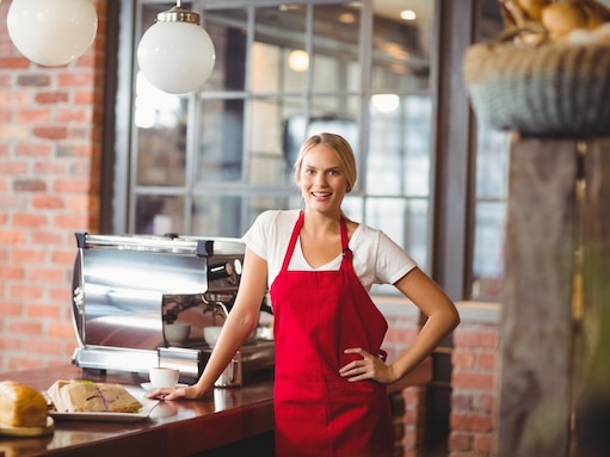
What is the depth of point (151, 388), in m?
3.340
